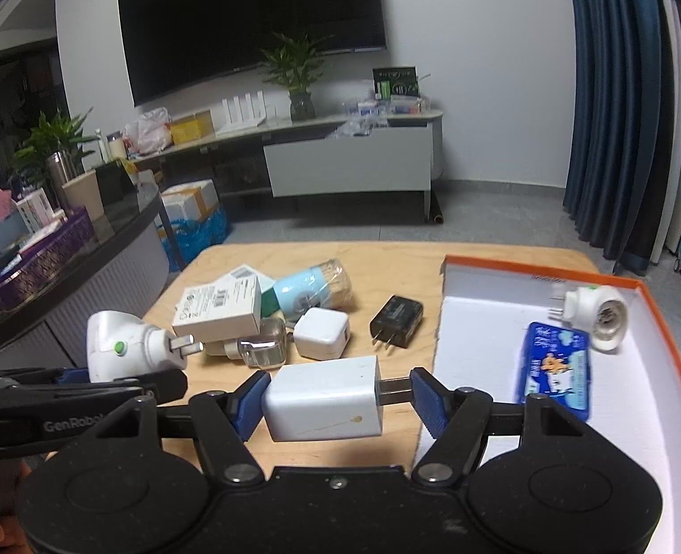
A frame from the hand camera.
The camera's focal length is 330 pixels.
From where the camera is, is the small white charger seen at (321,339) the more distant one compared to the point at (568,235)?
no
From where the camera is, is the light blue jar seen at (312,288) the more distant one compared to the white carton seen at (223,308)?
yes
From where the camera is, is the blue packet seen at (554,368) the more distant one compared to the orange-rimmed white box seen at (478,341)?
no
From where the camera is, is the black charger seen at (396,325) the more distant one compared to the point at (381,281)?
no
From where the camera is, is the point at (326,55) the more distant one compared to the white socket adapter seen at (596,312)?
yes
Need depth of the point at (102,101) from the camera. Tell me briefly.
The camera sees the point at (102,101) at a depth of 1.494m.
